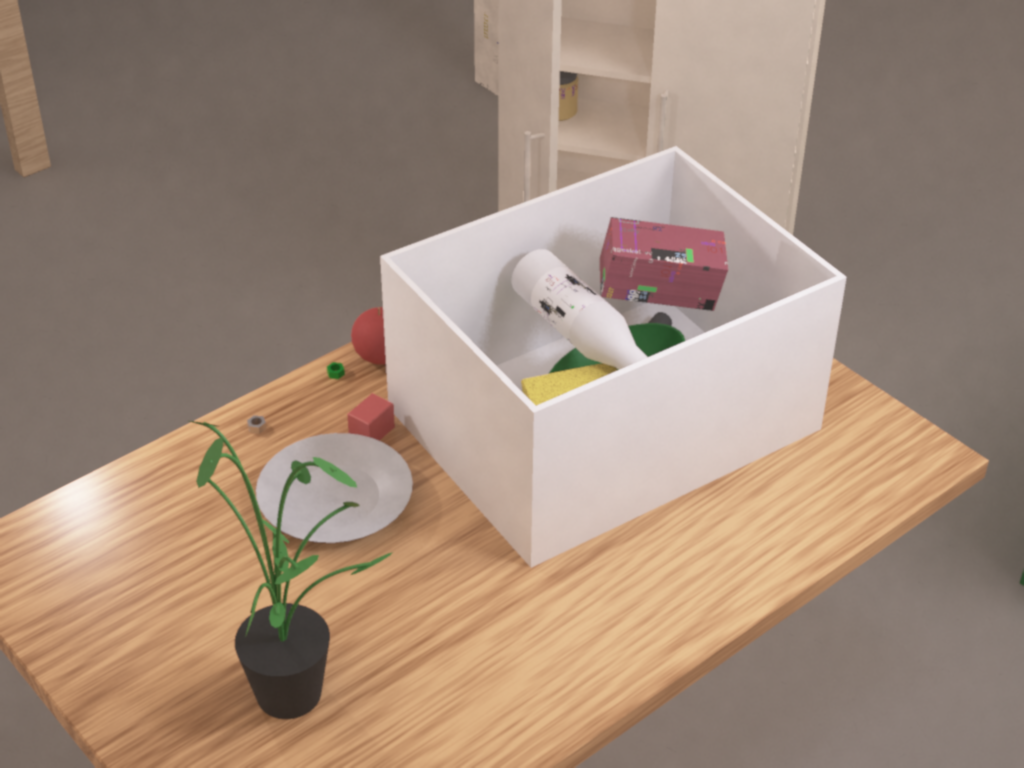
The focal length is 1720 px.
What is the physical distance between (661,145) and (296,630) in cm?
165.8

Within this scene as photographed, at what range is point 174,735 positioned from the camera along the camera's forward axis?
5.415 ft

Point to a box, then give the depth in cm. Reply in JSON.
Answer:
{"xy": [663, 264], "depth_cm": 185.9}

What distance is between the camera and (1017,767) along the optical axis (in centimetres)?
257.1

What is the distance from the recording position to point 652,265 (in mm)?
1861

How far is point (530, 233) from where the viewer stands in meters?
1.964

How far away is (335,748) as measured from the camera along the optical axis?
164.0cm

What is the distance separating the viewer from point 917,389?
3217 millimetres

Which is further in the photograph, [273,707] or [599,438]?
[599,438]

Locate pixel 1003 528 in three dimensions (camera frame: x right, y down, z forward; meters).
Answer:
(0.840, 0.247, 2.945)

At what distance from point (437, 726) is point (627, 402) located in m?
0.374

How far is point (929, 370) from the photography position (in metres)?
3.258

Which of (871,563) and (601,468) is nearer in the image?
(601,468)

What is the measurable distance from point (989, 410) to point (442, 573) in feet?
5.475

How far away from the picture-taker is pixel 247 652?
5.326ft

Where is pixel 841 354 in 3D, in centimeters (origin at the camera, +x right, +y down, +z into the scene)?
(62.9, -5.6, 329.2)

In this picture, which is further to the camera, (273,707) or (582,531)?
(582,531)

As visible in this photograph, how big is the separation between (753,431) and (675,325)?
0.836ft

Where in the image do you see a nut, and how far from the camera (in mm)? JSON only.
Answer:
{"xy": [335, 370], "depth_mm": 2056}
